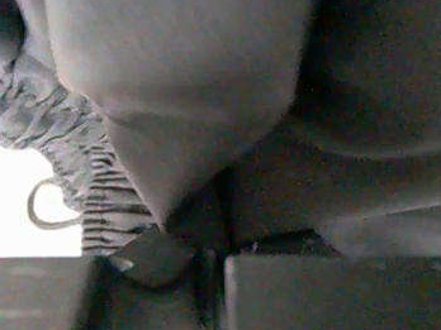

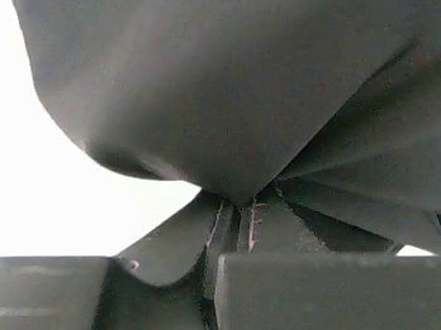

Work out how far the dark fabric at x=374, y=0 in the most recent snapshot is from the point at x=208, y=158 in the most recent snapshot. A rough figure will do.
The distance is about 55 millimetres.
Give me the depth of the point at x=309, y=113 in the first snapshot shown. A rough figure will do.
113 millimetres, roughly.
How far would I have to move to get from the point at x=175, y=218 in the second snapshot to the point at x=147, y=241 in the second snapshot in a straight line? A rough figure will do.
It comes to 13 millimetres.
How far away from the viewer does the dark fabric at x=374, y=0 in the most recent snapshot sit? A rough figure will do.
I'd estimate 112 millimetres.
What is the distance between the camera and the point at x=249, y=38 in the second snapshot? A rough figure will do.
About 113 millimetres from the camera.
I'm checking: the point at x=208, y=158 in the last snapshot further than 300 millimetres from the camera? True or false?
False
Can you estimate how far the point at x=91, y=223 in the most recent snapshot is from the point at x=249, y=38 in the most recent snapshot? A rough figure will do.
roughly 121 millimetres
